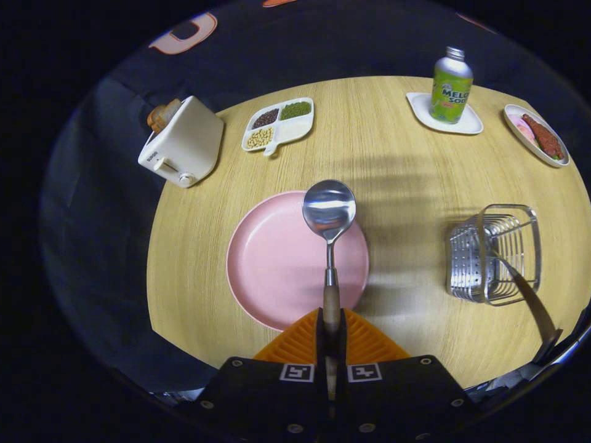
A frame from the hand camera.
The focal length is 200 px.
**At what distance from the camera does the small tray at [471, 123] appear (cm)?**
The depth is 21.7 centimeters.

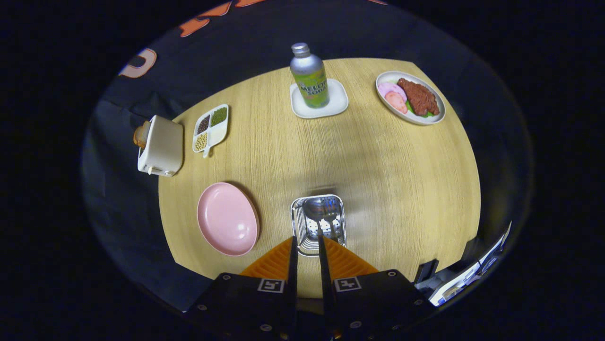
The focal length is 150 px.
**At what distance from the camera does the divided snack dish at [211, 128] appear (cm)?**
The depth is 38.9 centimeters.

